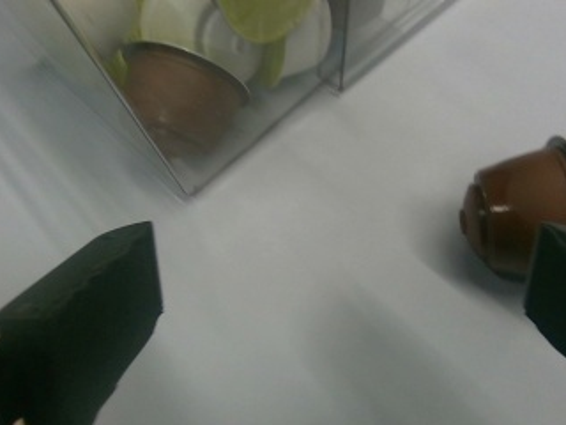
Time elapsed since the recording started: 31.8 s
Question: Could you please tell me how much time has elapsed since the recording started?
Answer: 31.8 s

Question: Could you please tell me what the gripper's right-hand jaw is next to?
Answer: A brown capsule

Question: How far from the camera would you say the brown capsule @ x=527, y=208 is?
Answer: 12.0 centimetres.

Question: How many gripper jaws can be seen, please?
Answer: Two

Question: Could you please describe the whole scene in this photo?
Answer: A clear plastic container holding several capsules in brown, pale and yellow-green tones sits on a plain white surface. Another brown capsule lies on the surface to the right. The dark jaws of a gripper reach in from the left and right edges.

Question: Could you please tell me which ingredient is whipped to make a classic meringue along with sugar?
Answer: Egg whites

